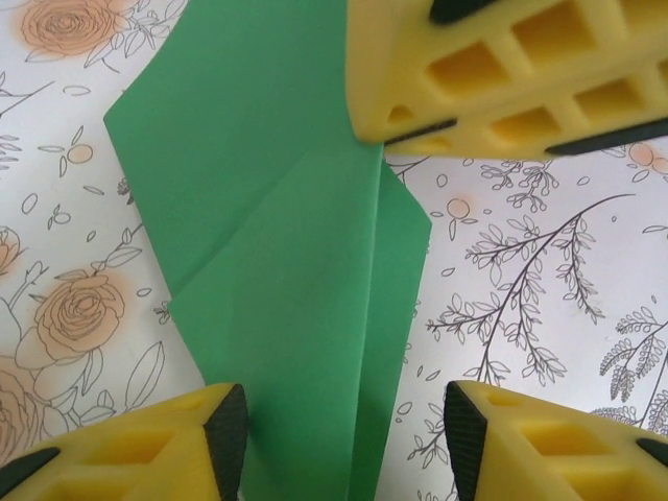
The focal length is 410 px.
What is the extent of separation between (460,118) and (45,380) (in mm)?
136

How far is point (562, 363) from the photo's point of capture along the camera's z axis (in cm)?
13.6

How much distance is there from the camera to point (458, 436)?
3.31 inches

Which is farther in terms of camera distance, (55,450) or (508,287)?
(508,287)

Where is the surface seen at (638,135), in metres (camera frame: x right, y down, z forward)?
(0.050, -0.019, 0.067)

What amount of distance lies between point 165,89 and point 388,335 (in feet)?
0.380

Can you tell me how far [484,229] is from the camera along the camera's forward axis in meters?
0.157

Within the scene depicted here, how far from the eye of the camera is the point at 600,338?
0.141 meters

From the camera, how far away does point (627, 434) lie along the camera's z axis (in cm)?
6.4

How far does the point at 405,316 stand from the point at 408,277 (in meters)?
0.015

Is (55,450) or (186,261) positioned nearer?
(55,450)

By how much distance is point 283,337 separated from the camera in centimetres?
10.1

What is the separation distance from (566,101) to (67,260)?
151mm

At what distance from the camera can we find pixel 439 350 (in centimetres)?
13.5

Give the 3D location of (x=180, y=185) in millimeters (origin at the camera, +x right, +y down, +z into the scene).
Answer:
(-53, -22, 137)

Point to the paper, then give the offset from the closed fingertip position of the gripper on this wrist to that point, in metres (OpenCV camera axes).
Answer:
(283,271), offset (-0.015, -0.029, 0.007)

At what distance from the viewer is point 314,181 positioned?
3.77 inches

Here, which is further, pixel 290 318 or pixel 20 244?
pixel 20 244
